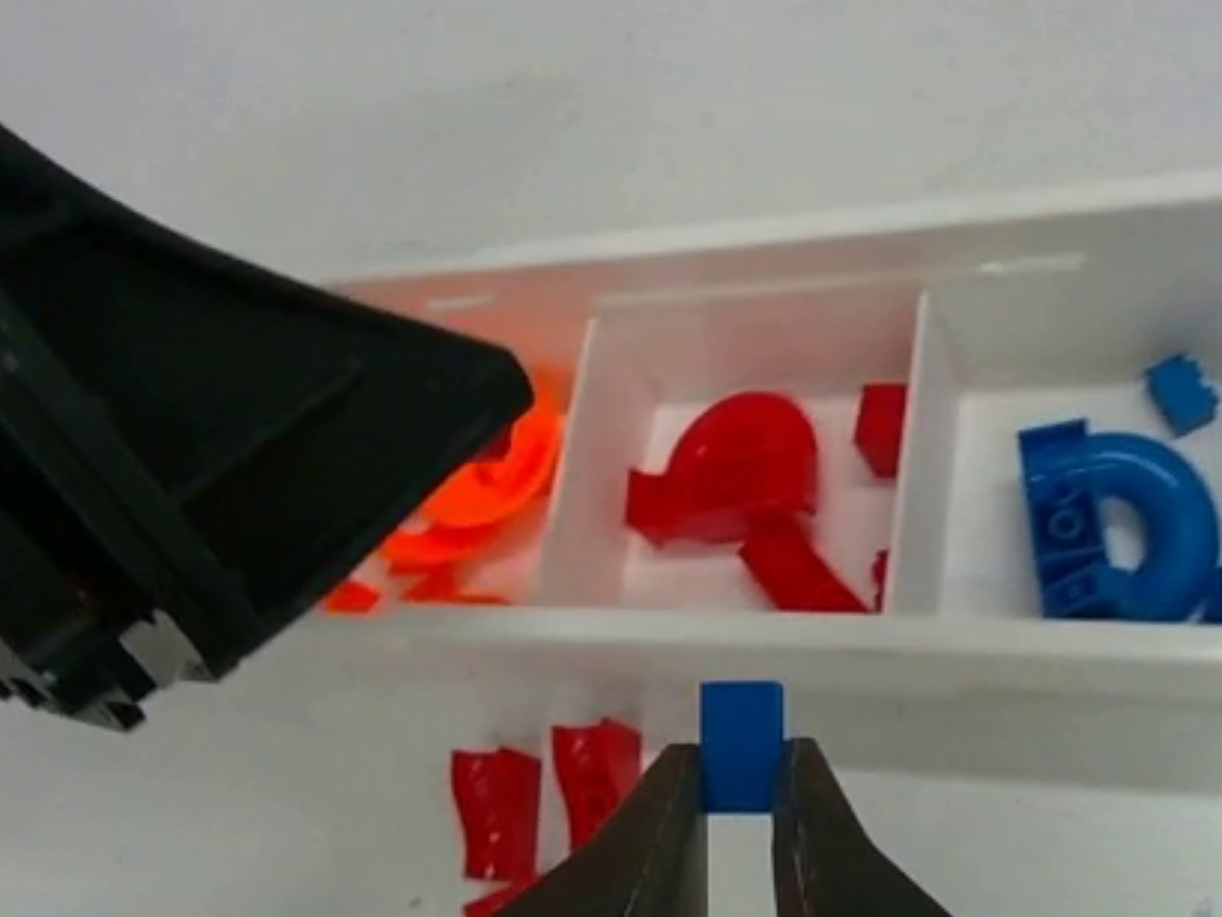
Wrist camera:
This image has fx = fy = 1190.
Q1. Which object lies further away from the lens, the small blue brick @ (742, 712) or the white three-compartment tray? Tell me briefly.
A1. The white three-compartment tray sits farther back.

